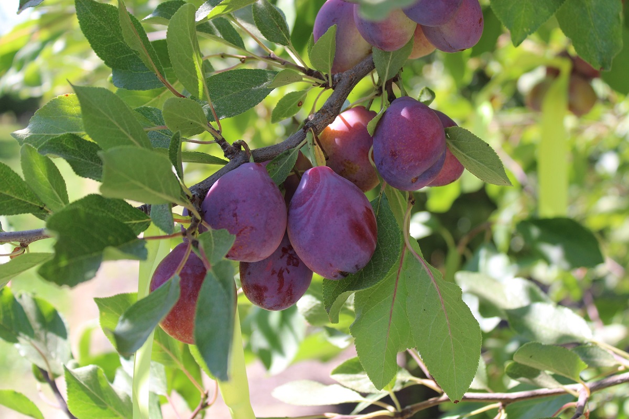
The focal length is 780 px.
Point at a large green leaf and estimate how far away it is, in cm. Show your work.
Position in the image: (442, 327)
Edges: (413, 240), (463, 393)
Span in pixels = √((463 - 413)² + (393 - 240)²) = 161 px
True span ≈ 8.0 cm
Depth = focal length · true span / span in pixels = 780 · 8.0 / 161 = 38.8 cm
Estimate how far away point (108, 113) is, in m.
0.34
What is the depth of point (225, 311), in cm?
30.3
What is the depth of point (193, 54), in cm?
36.6
